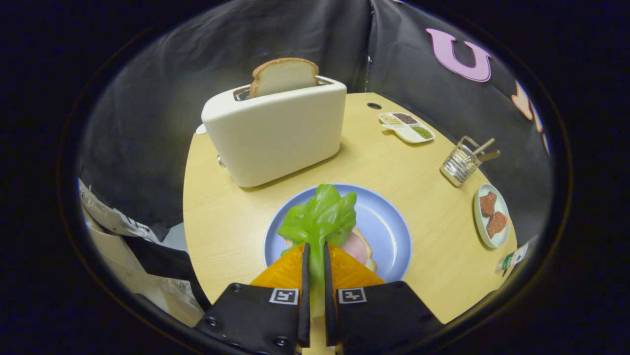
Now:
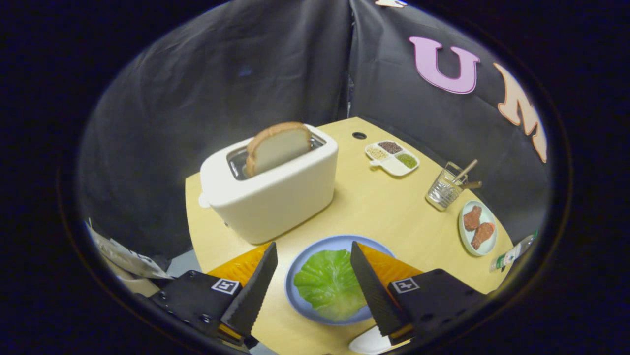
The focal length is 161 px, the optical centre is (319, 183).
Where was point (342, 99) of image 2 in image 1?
[360, 77]
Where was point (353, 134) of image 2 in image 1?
[368, 104]
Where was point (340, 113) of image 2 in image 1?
[357, 89]
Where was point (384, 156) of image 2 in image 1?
[398, 123]
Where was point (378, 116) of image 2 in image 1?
[395, 93]
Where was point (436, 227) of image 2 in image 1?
[451, 199]
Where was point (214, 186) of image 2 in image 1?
[213, 109]
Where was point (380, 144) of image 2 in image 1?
[395, 114]
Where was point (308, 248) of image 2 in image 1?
[303, 193]
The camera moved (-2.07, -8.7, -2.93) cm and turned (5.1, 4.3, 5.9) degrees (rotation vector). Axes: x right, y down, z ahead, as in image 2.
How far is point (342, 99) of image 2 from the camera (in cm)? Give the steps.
Same point in image 1: (360, 77)
Lens distortion: too large to triangulate
Depth ~ 72.5 cm
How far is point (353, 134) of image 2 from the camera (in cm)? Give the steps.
Same point in image 1: (368, 104)
Lens distortion: too large to triangulate
Depth ~ 60.4 cm
